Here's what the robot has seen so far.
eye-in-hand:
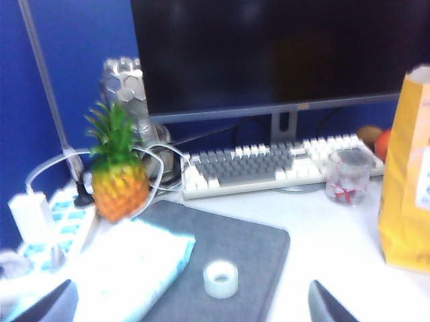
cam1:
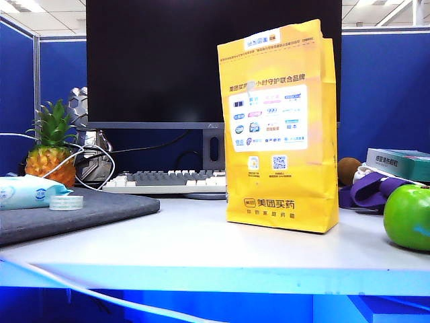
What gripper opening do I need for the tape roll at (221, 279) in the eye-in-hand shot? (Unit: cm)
4.4
